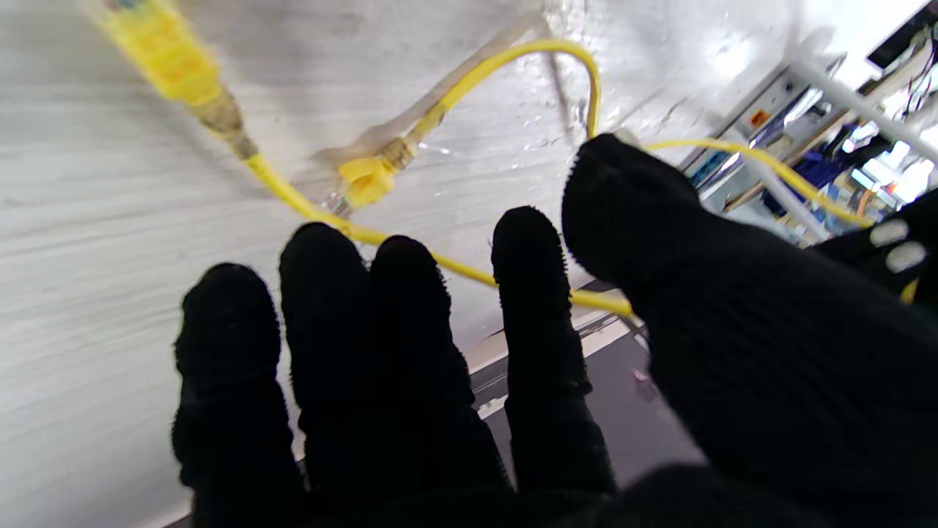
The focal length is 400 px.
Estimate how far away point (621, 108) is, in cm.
25.0
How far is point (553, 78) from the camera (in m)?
0.179
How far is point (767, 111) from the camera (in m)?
0.396
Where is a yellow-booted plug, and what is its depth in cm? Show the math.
Pixel: (366, 173)
Edge pixels: (345, 190), (413, 156)
Apparent size = √((413 − 345)² + (190 − 156)²) = 76 px
Physical size ≈ 3.0 cm
Depth = focal length × physical size ÷ apparent size = 400 × 3.0 ÷ 76 = 15.8 cm
